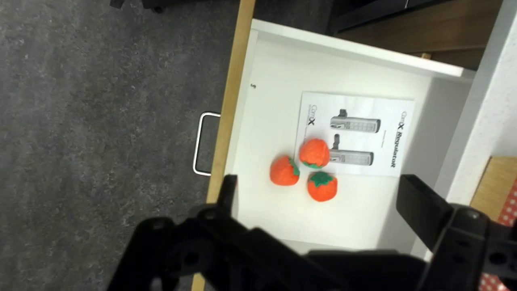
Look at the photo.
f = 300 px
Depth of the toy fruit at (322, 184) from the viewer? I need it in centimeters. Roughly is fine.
53 cm.
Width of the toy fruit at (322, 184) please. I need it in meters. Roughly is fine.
0.05 m.
